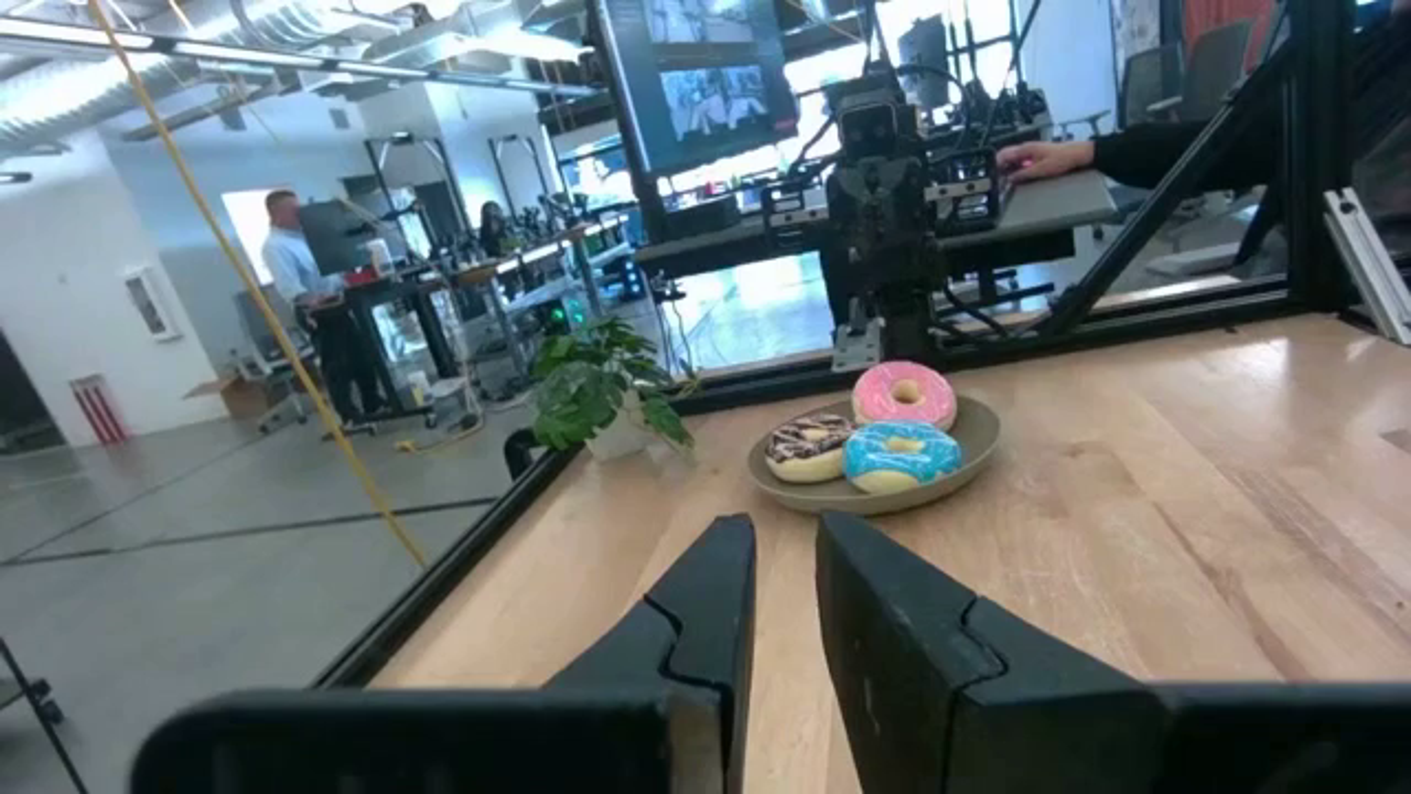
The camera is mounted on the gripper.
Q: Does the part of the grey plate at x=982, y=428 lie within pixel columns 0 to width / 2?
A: no
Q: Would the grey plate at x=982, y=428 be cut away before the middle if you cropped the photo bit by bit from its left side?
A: no
